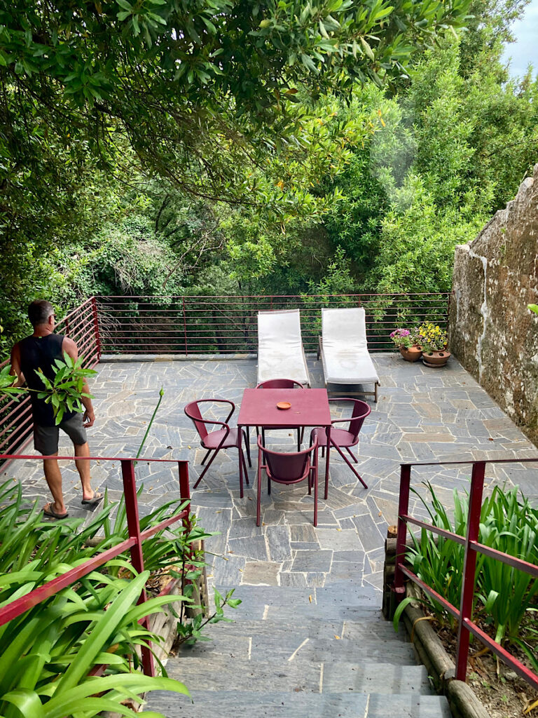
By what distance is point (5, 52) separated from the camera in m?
2.33

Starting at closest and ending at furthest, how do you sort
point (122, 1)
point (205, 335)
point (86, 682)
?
point (86, 682) → point (122, 1) → point (205, 335)

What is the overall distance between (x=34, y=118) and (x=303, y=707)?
454cm

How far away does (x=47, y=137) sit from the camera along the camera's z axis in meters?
4.65

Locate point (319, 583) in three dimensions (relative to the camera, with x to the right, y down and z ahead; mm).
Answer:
(390, 1717, 4109)

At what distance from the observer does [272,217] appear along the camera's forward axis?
15.8 feet

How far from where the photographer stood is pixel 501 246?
720 centimetres

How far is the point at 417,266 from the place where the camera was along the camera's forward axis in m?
11.0

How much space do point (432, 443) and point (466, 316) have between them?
3042mm

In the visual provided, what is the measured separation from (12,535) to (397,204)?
10.7m

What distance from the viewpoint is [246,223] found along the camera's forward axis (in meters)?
11.8

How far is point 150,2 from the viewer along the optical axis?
2.00 meters

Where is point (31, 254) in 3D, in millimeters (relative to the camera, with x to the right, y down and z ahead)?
(-2326, -1027, 5254)

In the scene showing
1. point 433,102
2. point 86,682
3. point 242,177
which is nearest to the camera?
point 86,682

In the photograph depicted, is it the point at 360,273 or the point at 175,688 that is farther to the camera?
the point at 360,273

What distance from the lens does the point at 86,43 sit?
2.63 metres

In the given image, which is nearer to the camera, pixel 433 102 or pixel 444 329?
pixel 444 329

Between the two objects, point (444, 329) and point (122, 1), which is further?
point (444, 329)

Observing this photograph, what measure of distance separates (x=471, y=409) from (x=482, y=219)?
7.18 m

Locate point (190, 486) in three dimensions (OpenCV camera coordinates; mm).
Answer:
(-788, 1283, 5406)

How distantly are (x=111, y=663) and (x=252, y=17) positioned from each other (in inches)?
98.6

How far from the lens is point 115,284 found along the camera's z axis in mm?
12328

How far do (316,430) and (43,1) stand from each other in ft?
13.6
